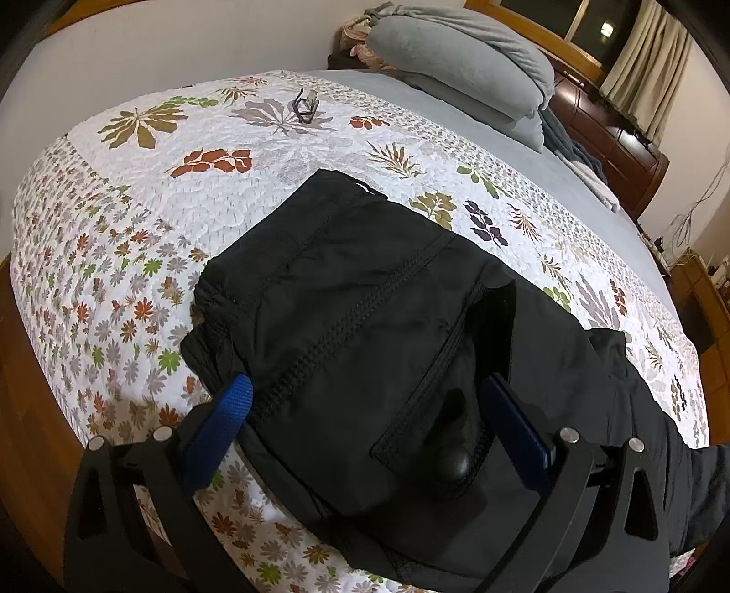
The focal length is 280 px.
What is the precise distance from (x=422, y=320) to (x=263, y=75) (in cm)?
69.4

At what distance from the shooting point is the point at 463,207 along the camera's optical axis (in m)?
0.333

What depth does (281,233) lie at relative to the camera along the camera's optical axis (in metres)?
0.141

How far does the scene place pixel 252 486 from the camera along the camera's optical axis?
4.10 inches

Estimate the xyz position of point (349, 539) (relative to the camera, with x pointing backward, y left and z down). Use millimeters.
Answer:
(-87, 7, 102)

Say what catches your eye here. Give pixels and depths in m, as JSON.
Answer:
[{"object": "floral quilt", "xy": [137, 274], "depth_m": 0.130}, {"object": "grey sheet", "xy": [548, 164], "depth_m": 0.806}]

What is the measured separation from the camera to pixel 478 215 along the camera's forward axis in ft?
1.115

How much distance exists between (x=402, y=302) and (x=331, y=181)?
9.8 cm

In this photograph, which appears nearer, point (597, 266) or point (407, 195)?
point (407, 195)

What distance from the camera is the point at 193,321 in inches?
5.14

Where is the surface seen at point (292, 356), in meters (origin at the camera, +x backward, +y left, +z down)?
(-0.112, 0.031, 0.023)

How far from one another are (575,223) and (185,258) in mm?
747

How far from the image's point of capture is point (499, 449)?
0.108 meters

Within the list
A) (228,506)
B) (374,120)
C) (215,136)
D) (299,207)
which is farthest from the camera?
(374,120)

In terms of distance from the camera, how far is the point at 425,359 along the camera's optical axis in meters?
0.124

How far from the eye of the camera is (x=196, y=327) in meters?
0.122

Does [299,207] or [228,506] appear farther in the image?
[299,207]

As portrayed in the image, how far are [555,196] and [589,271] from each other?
28.6 centimetres
